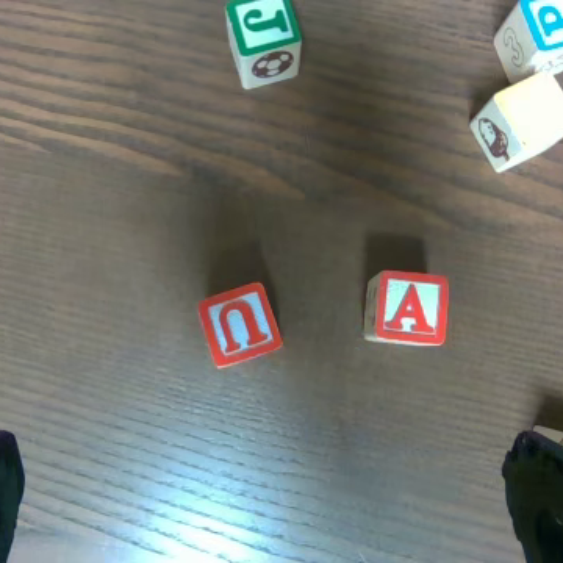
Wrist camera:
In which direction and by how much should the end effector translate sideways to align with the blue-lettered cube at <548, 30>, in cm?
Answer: right by 13.4
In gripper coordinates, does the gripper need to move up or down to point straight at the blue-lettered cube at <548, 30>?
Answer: up
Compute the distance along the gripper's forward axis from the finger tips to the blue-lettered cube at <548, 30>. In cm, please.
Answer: 19.0
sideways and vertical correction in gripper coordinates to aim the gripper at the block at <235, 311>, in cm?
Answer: left by 0.9, then down by 3.5
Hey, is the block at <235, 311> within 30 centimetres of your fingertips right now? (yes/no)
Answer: Yes
